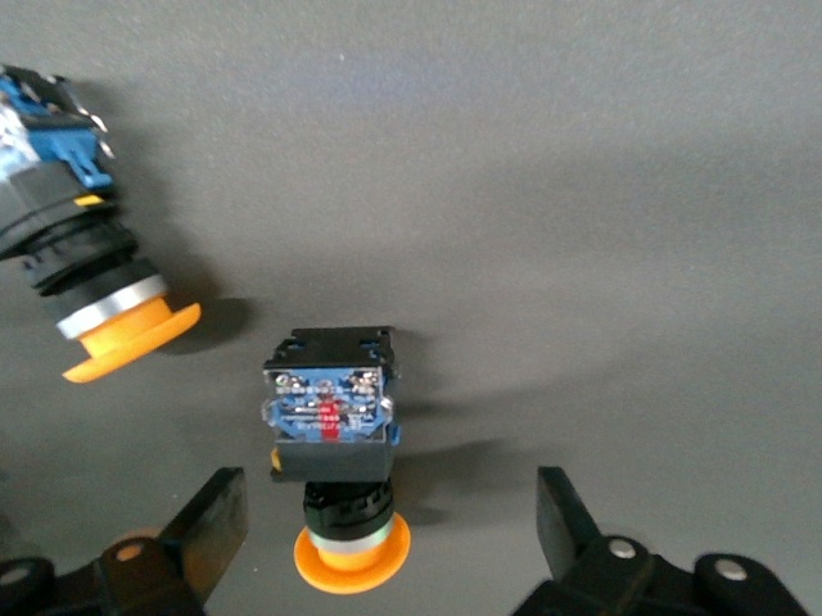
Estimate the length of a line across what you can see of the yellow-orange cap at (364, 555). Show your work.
Real size ≈ 3.7 cm
Edge pixels: (297, 567), (408, 548)
Size in pixels = √((408 - 297)² + (567 - 548)²) = 113 px
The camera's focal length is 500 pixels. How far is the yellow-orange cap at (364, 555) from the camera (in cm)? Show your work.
Depth = focal length × real size / size in pixels = 500 × 3.7 / 113 = 16.4 cm
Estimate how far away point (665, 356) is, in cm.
16.2
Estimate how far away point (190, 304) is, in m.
0.162
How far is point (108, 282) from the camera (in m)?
0.131
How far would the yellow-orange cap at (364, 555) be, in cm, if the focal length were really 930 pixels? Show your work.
Depth = focal length × real size / size in pixels = 930 × 3.7 / 113 = 30.5 cm
